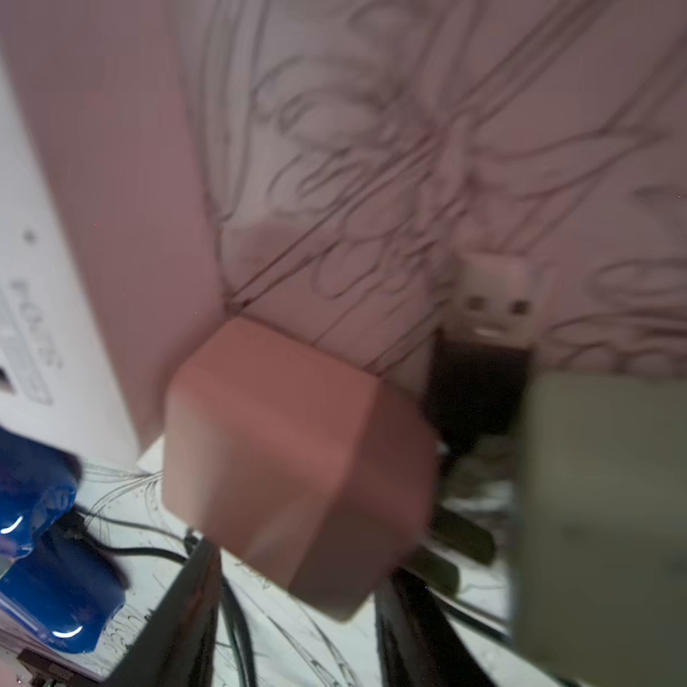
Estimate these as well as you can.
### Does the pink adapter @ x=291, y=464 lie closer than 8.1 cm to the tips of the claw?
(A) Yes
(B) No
(A) Yes

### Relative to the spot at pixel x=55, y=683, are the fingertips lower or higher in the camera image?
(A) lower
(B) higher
(B) higher

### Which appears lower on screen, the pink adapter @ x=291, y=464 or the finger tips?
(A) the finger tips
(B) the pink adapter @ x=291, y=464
(A) the finger tips

